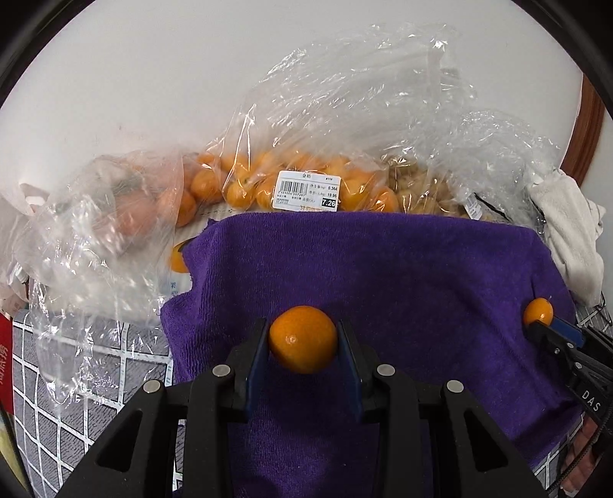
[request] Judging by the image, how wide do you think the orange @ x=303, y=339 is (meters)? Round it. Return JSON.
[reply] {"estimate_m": 0.03}
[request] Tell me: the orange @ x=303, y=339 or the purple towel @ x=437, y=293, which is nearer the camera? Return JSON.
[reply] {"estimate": "orange"}
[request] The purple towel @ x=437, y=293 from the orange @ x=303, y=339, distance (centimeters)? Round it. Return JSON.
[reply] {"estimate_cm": 12}
